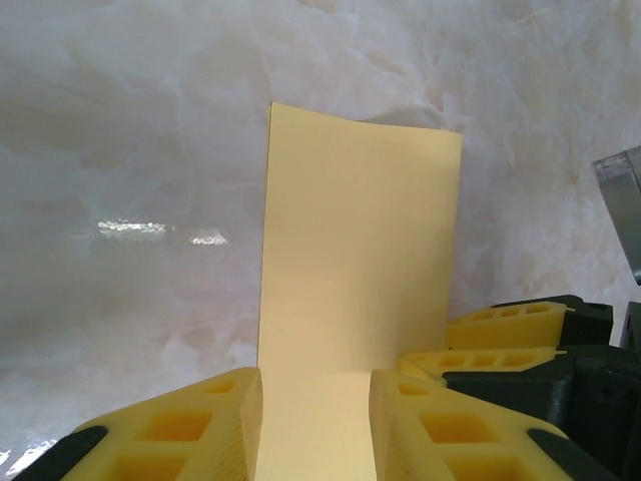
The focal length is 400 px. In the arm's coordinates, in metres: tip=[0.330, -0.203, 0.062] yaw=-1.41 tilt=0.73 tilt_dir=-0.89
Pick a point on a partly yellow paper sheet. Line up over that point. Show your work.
Partly yellow paper sheet: at (362, 204)
Where the gripper would land: (228, 333)
Gap right in the picture ≈ 0.059 m
Gap up in the picture ≈ 0.042 m
Picture right, in the arm's axes = (cos(yaw), sin(yaw)) = (cos(-1.41), sin(-1.41)) = (0.160, -0.987)
Picture up, in the arm's axes = (-sin(yaw), cos(yaw)) = (0.987, 0.160)
Move = gap right · picture right + gap up · picture up = 0.059 · (0.160, -0.987) + 0.042 · (0.987, 0.160) = (0.051, -0.052) m
New position = tip + move = (0.330, -0.203) + (0.051, -0.052) = (0.381, -0.255) m
Length of the move = √(0.051² + (-0.052)²) = 0.073 m
Lined up before the move (within 0.02 m)? 0.073 ≥ 0.02, so no
